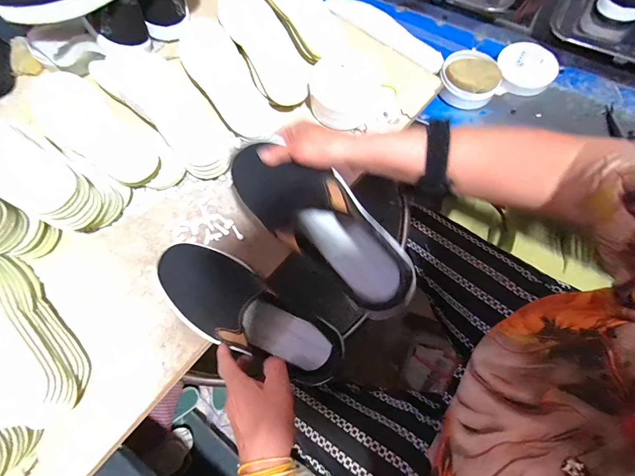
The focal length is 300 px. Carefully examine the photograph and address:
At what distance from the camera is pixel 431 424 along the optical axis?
395mm

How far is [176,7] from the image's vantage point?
0.506 metres

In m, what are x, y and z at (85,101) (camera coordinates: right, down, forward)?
(-0.348, -0.204, 0.459)

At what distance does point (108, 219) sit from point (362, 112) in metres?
0.409

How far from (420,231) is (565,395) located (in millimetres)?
371

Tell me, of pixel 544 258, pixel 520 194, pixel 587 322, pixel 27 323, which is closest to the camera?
pixel 587 322

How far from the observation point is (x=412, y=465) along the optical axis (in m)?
0.364

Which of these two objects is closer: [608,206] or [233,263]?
[608,206]

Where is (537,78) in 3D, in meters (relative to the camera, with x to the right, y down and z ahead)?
(0.405, -0.295, 0.557)

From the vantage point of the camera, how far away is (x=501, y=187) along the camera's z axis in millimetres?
294

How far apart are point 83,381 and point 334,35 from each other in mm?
624

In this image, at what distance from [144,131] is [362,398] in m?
0.524

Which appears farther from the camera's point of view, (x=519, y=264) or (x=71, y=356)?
(x=519, y=264)

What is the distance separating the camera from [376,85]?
0.510 m

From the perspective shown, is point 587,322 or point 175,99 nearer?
point 587,322

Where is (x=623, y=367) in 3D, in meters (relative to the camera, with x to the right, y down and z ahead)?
(0.181, 0.077, 0.176)

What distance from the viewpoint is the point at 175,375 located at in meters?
0.371

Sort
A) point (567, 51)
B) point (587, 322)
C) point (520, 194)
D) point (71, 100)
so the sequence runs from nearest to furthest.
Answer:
point (587, 322) < point (520, 194) < point (71, 100) < point (567, 51)

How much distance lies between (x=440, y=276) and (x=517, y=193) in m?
0.243

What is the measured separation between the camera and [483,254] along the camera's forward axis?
0.477m

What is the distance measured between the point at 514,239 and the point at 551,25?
499 millimetres

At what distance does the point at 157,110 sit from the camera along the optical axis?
0.469 m

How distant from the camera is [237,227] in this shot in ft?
1.406
